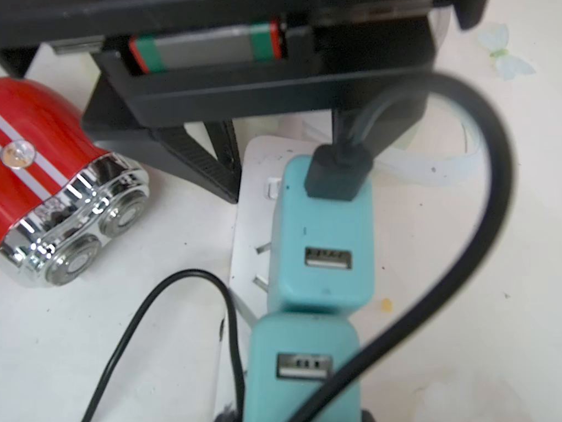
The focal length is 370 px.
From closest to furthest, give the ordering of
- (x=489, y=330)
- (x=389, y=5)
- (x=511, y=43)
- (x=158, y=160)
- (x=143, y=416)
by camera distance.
(x=389, y=5)
(x=158, y=160)
(x=143, y=416)
(x=489, y=330)
(x=511, y=43)

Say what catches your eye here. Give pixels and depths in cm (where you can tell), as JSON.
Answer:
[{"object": "white power strip", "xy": [252, 225], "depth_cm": 14.9}, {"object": "thin black cable", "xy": [104, 382]}, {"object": "red shaver", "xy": [26, 179], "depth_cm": 12.6}, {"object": "black USB plug", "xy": [337, 174], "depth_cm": 9.5}]

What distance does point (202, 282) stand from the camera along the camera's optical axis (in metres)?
0.16

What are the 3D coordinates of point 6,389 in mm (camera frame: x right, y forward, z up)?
(-97, 133, -59)

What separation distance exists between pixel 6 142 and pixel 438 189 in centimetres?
19.2

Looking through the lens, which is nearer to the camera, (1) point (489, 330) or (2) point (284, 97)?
(2) point (284, 97)

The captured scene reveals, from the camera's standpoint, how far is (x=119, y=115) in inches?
3.72

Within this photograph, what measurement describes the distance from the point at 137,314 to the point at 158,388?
27 millimetres

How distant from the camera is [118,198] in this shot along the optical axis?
13.6 cm

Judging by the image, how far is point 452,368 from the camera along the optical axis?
6.65 inches

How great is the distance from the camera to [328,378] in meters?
0.08

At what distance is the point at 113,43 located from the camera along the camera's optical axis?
75 millimetres

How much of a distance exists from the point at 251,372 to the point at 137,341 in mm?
80

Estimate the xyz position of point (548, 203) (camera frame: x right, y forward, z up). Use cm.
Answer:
(15.7, 21.2, 0.4)

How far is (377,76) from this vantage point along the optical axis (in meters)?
0.08

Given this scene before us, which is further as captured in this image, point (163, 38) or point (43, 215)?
point (43, 215)

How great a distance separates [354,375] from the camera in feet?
0.26

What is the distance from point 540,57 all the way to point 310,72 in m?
0.26
